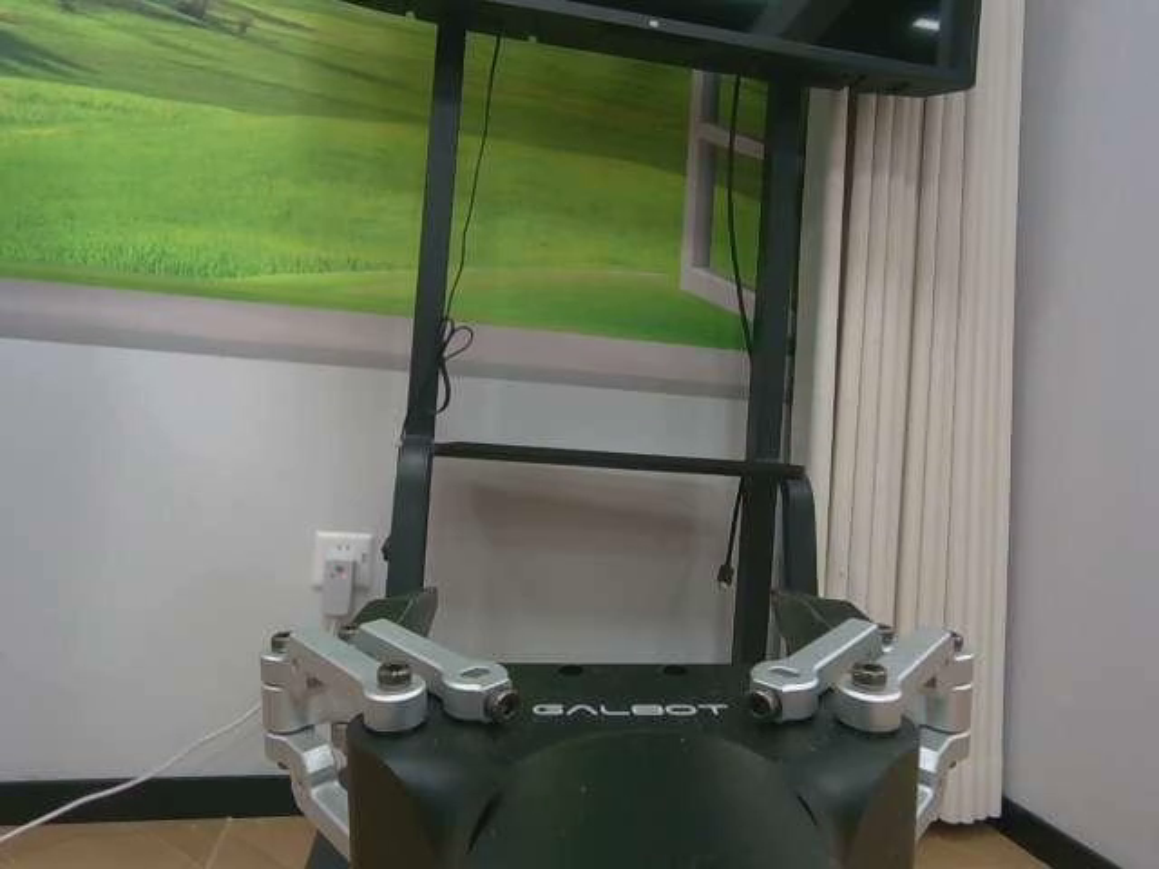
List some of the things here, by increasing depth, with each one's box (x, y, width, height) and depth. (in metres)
- black metal TV stand: [362, 0, 610, 663]; 0.993 m
- white power adapter: [322, 556, 35, 63]; 1.060 m
- green landscape mural: [0, 0, 739, 348]; 1.064 m
- white wall socket: [310, 530, 63, 60]; 1.090 m
- black cable: [411, 34, 91, 381]; 1.126 m
- beige curtain: [793, 0, 232, 822]; 1.128 m

